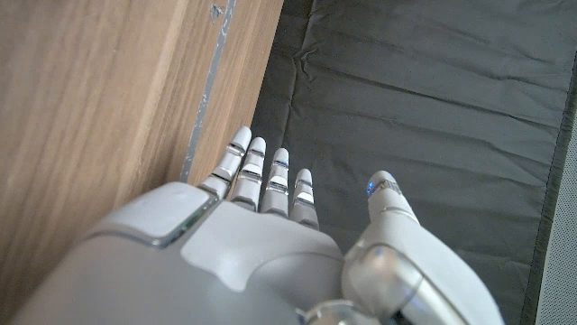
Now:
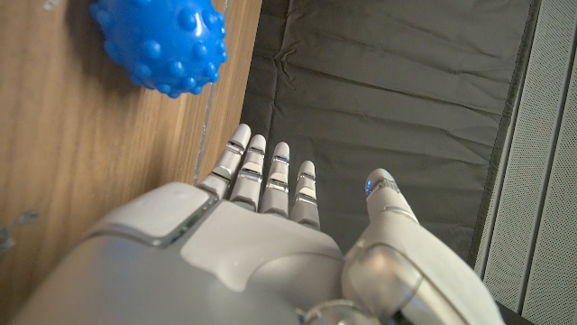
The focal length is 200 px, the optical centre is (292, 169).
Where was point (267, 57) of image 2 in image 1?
[286, 56]
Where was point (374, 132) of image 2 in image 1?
[403, 140]
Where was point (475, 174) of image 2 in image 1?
[529, 197]
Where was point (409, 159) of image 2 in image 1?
[446, 174]
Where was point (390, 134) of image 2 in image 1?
[423, 143]
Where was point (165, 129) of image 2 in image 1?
[138, 63]
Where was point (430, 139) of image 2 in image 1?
[471, 152]
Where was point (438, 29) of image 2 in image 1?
[477, 31]
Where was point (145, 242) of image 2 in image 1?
on the gripper
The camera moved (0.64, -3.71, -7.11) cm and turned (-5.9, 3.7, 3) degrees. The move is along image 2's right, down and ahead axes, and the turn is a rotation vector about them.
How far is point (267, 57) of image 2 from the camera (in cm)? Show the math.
Match in image 1: (286, 56)
Lens distortion: small, but non-square pixels can throw off triangulation
Depth by eye: about 58.5 cm
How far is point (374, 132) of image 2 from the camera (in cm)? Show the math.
Match in image 1: (403, 140)
Lens distortion: small
Without the rotation = (403, 140) rotated by (5.9, -3.7, -3) degrees = (387, 114)
Shift in y = 114 - 132 = -18 px
Pixels from centre = 114 - 169 = -55 px
Depth = (focal length * move down - pixels from centre * move ahead) / shift = (200 * (-3.71) - (-55) * (-7.11)) / (-18) = (-742 - 391.05) / (-18) = -1133.05 / (-18) = 62.9 cm
